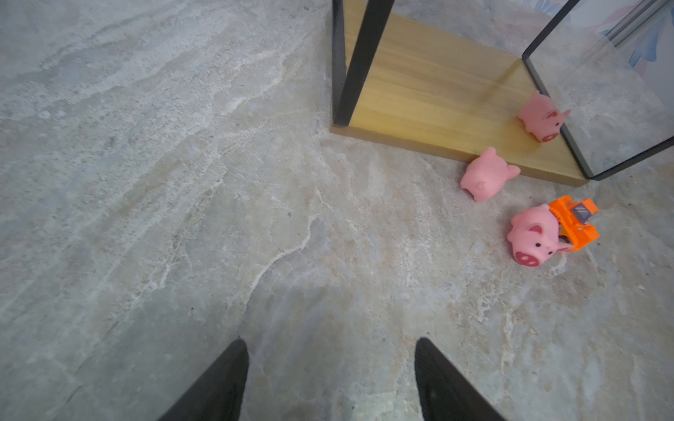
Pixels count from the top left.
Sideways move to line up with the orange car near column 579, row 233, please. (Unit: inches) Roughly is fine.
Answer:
Around 8 in to the right.
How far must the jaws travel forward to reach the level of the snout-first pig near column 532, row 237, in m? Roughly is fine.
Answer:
I'd say 0.09 m.
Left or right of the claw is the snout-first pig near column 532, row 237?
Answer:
Right, that's it.
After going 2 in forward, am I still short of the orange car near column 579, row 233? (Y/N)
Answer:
Y
